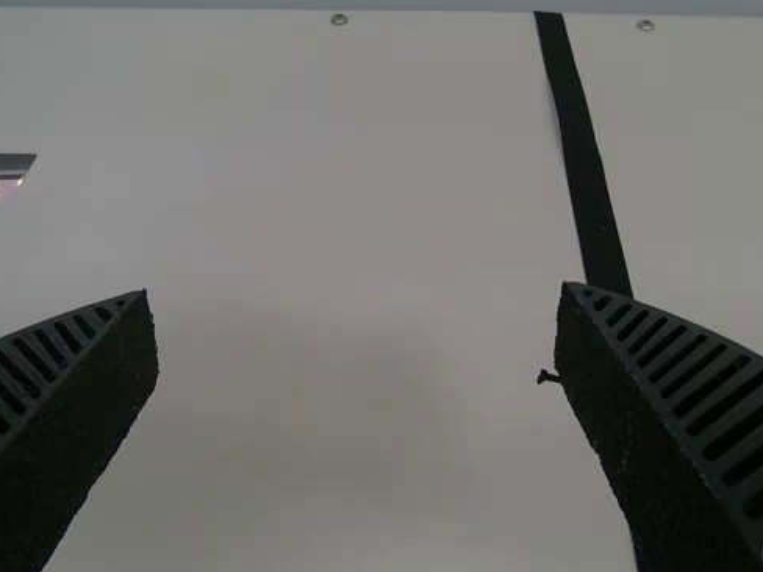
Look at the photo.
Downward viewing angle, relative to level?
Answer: approx. 51°
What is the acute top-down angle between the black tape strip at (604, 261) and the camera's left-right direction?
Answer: approx. 87°
